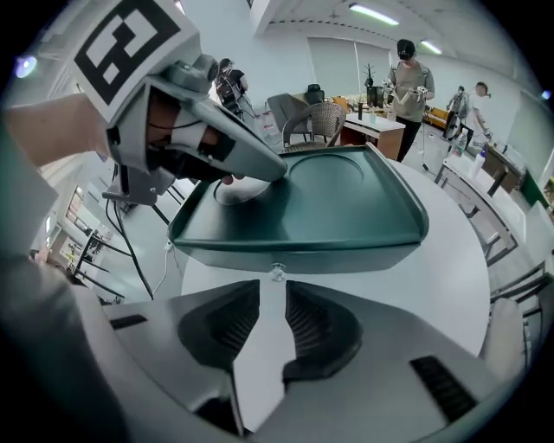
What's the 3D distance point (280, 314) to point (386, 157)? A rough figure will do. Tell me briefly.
Close to 160 centimetres.
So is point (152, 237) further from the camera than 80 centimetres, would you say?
yes
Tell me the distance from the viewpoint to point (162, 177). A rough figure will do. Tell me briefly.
9 centimetres, roughly.
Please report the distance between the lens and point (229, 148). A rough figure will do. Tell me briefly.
8 centimetres or so.
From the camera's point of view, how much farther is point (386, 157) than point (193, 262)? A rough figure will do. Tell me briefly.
Estimated 82 centimetres.
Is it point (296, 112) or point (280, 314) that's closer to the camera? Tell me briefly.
Looks like point (280, 314).
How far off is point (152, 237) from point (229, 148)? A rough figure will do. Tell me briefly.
~192 centimetres
